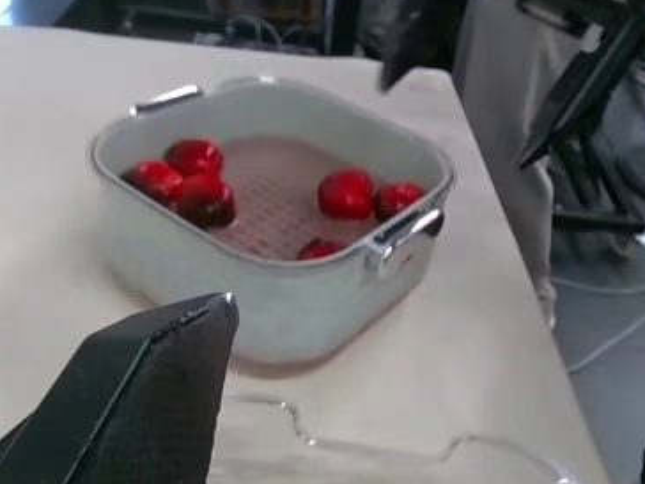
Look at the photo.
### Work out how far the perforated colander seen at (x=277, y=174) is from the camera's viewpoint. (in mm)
417 millimetres

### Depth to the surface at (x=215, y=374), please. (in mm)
95 millimetres

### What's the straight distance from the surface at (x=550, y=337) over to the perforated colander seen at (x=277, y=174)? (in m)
0.183 metres

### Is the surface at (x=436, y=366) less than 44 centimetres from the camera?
Yes

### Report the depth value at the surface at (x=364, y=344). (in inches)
14.0 inches

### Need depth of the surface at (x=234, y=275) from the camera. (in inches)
11.6 inches

